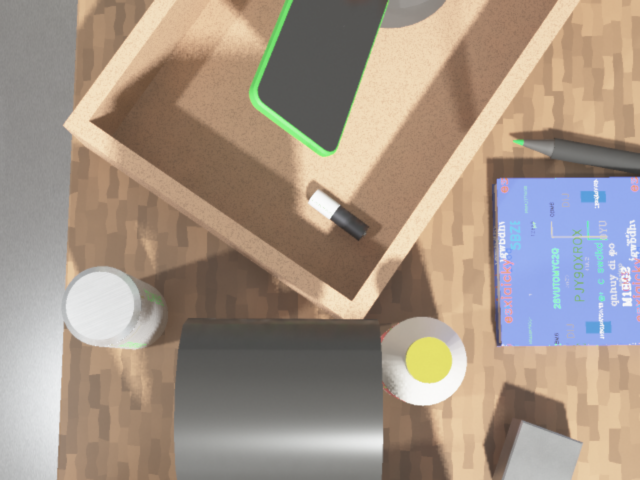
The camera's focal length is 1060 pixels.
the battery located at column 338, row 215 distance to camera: 82.5cm
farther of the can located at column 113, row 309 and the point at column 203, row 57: The point at column 203, row 57
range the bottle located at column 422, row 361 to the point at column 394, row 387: 4.5cm
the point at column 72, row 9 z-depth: 176.0cm
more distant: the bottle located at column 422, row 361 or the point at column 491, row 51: The point at column 491, row 51
